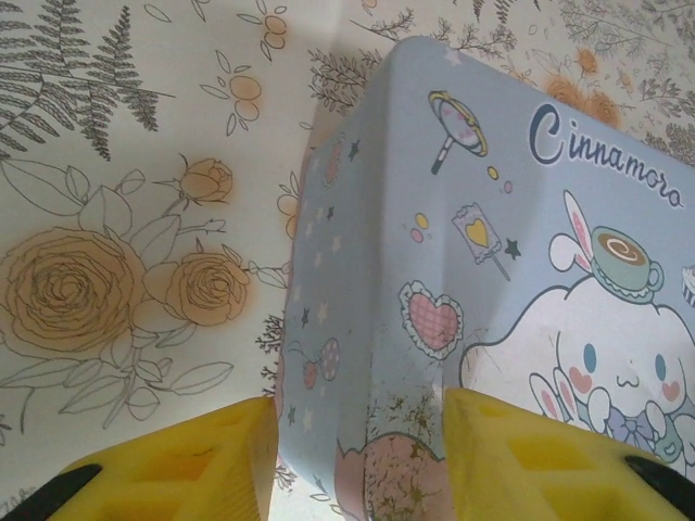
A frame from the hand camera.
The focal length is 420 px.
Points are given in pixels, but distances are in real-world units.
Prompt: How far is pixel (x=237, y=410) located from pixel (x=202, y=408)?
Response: about 6.5 cm

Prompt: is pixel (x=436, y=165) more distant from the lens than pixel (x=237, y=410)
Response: yes

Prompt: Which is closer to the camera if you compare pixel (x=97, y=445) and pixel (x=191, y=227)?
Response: pixel (x=97, y=445)

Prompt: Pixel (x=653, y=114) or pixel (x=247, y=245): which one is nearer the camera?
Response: pixel (x=247, y=245)

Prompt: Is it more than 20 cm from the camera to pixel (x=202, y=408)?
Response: no

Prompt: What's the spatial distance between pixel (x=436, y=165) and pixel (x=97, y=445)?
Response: about 12.7 cm

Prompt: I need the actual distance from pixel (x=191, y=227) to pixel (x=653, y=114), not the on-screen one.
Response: about 35.9 cm

